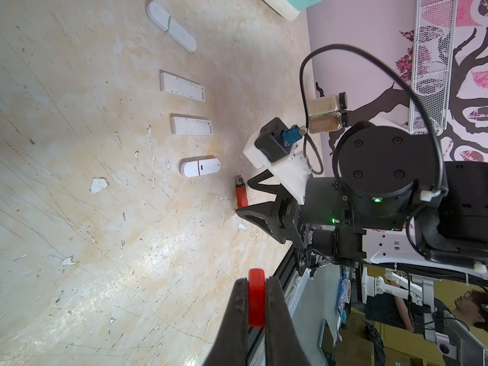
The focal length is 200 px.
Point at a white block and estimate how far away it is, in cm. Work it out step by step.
Location: (174, 84)
Edges: (160, 80), (204, 92)
Size in pixels = √((204 − 160)² + (92 − 80)²) = 46 px
True size ≈ 5.4 cm
Distance from the camera = focal length × true size ÷ size in pixels = 200 × 5.4 ÷ 46 = 23.5 cm
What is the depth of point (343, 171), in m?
0.183
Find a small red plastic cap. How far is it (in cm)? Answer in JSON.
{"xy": [256, 278], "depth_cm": 9.0}
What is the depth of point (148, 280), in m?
0.199
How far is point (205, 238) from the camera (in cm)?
26.3
